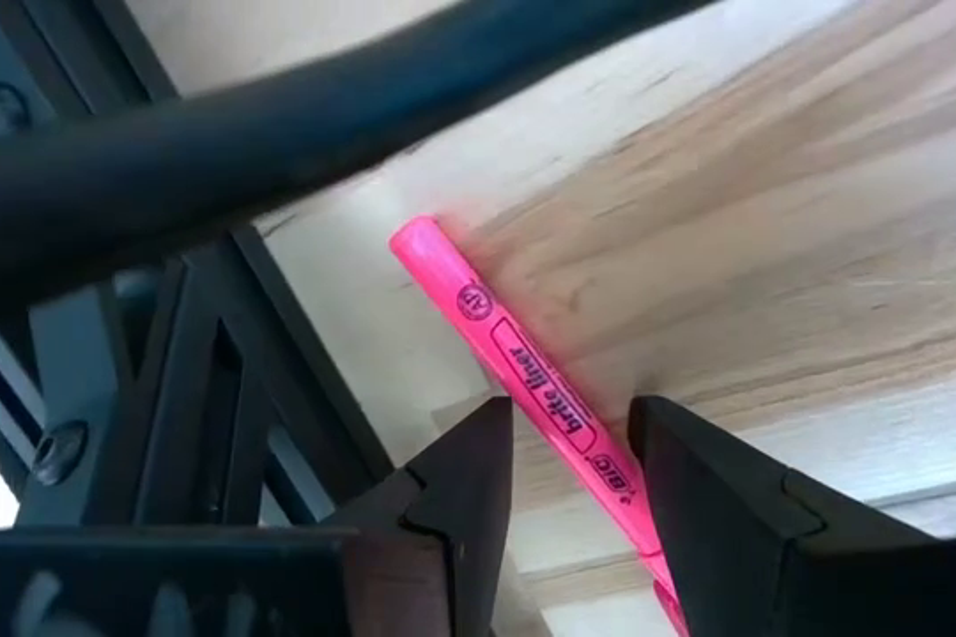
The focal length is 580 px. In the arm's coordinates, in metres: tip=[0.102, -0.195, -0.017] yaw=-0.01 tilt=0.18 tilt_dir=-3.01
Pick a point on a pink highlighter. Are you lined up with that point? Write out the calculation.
Pink highlighter: pixel (517, 363)
Going straight down, the gripper lands at: (582, 423)
Offset right in the image ≈ -0.010 m
Offset up in the image ≈ 0.016 m
Image right, in the arm's axes = (cos(yaw), sin(yaw)) = (cos(-0.01), sin(-0.01)) = (1.000, -0.010)
Image up, in the arm's axes = (-sin(yaw), cos(yaw)) = (0.010, 1.000)
Move = offset right × image right + offset up × image up = -0.010 × (1.000, -0.010) + 0.016 × (0.010, 1.000) = (-0.010, 0.016) m
New position = tip + move = (0.102, -0.195) + (-0.010, 0.016) = (0.092, -0.179) m
Distance to move = √((-0.010)² + 0.016²) = 0.019 m
Lined up (within 0.02 m)? 0.019 < 0.02, so yes
